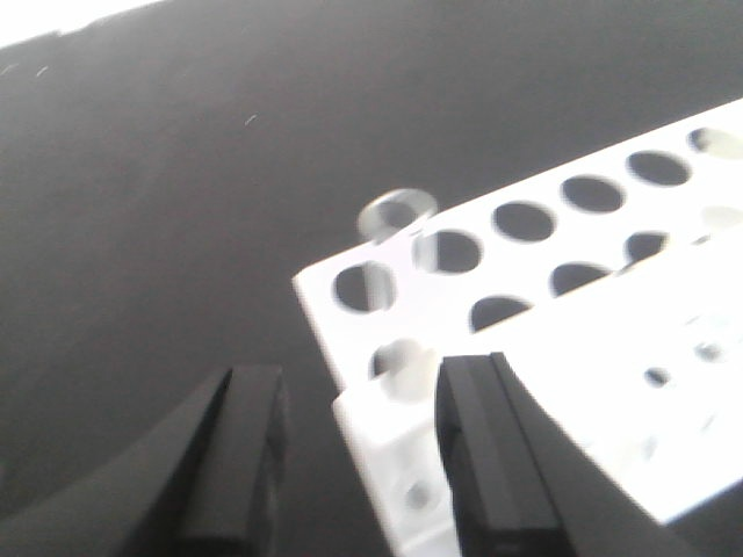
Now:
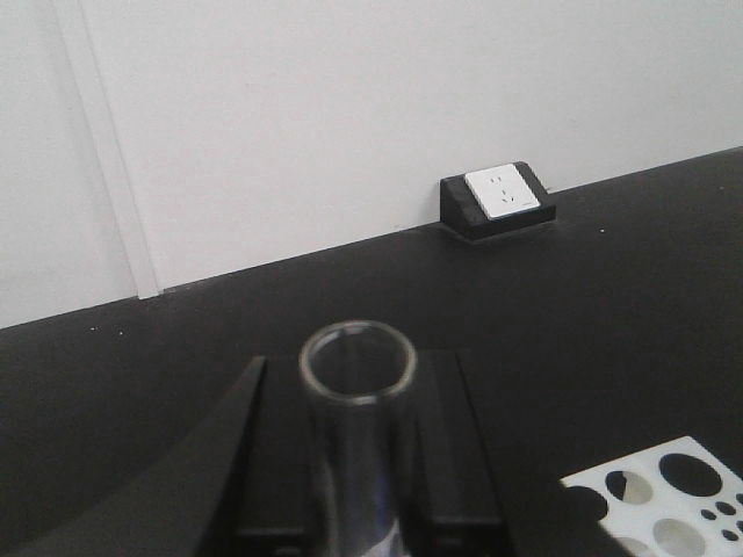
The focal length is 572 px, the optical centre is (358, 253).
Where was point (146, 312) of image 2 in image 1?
[73, 46]
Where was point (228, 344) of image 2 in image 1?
[175, 73]
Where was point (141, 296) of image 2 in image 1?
[63, 30]
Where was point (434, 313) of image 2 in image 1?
[432, 19]
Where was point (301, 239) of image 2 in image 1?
out of view
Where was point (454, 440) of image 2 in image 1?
on the gripper
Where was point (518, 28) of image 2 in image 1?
out of view
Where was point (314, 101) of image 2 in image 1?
out of view
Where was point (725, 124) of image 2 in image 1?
out of view
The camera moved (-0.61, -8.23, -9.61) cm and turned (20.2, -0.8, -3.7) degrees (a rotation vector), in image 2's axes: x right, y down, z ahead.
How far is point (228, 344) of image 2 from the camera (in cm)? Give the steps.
Same point in image 1: (175, 73)
Lens distortion: small
Without the rotation = (175, 73) rotated by (-20.2, 0.8, 3.7) degrees = (197, 270)
Shift in y = 270 - 344 = -74 px
Pixels from centre = 270 - 253 = 17 px
Depth = (focal length × move down - pixels from centre × move ahead) / shift = (572 × (-8.23) - 17 × (-9.61)) / (-74) = (-4707.56 - (-163.37)) / (-74) = -4544.19 / (-74) = 61.4 cm
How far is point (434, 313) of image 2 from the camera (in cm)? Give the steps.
Same point in image 1: (432, 19)
Lens distortion: small
Without the rotation = (432, 19) rotated by (-20.2, 0.8, 3.7) degrees = (442, 237)
Shift in y = 237 - 313 = -76 px
Pixels from centre = 237 - 253 = -16 px
Depth = (focal length × move down - pixels from centre × move ahead) / shift = (572 × (-8.23) - (-16) × (-9.61)) / (-76) = (-4707.56 - 153.76) / (-76) = -4861.32 / (-76) = 64.0 cm
